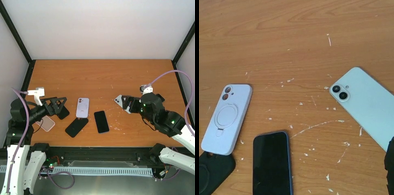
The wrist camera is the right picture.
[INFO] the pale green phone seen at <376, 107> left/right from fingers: right 15 cm
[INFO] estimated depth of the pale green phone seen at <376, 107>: 34 cm
